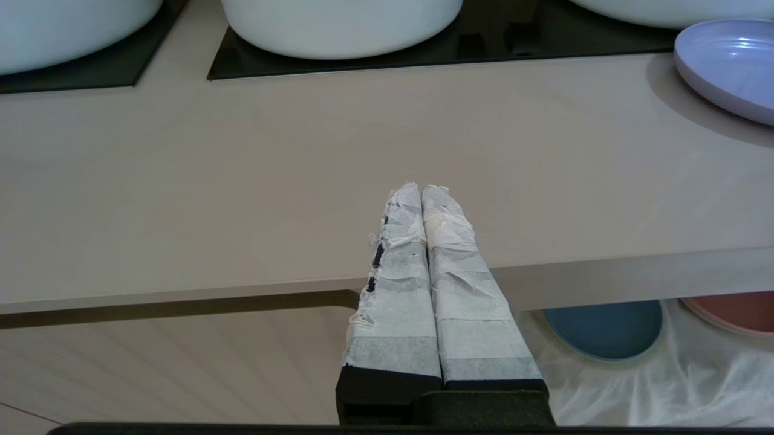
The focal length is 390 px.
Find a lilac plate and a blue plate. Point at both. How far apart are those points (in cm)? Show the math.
Lilac plate: pixel (724, 47), depth ≈ 43.9 cm
Blue plate: pixel (611, 331), depth ≈ 65.5 cm
Gap in the image plane ≈ 38.2 cm
Depth gap = 65.5 - 43.9 = 21.6 cm
Total distance = √(gap in the image plane² + depth gap²) = √(38.2² + 21.6²) = 43.9 cm
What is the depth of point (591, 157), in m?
0.340
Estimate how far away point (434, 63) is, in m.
0.434
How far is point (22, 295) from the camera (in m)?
0.269
